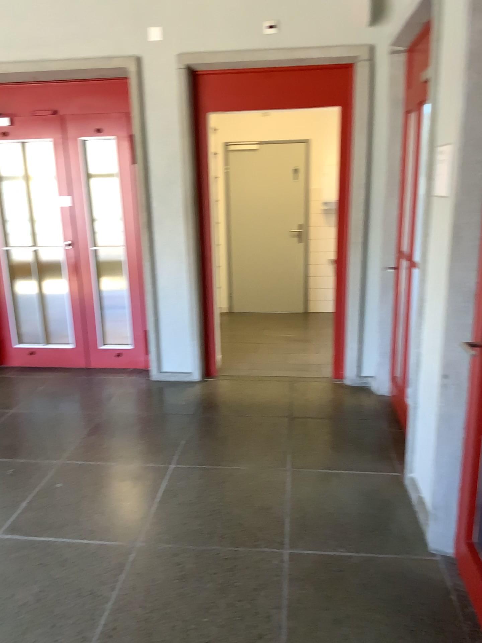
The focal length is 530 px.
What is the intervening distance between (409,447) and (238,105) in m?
2.65

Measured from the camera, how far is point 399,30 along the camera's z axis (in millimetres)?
3045

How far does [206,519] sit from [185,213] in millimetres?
2325

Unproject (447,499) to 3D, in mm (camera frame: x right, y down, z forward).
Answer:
(868, 777, 2234)

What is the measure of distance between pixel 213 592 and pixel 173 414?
172cm

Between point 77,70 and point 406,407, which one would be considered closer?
point 406,407

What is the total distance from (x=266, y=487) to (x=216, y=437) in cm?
66

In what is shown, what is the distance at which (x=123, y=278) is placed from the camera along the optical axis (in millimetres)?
4523

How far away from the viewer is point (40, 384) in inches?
172

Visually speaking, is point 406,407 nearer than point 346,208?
Yes

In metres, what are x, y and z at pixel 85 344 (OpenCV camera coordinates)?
(-1.36, 0.26, 4.68)

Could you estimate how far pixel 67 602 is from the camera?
2.08 m

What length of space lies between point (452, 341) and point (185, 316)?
2.53 metres

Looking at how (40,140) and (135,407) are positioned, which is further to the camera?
(40,140)

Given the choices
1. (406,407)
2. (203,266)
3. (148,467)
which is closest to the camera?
(406,407)

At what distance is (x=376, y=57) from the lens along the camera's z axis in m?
3.65

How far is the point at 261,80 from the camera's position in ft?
12.7

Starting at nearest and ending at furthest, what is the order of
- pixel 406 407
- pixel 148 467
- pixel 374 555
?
pixel 374 555 → pixel 406 407 → pixel 148 467

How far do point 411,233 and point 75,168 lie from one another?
8.96ft

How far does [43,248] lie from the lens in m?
4.52

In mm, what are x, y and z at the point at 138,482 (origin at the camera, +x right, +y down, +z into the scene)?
(-554, 912, 2896)

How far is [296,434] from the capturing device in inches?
134

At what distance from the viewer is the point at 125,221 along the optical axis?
14.2ft
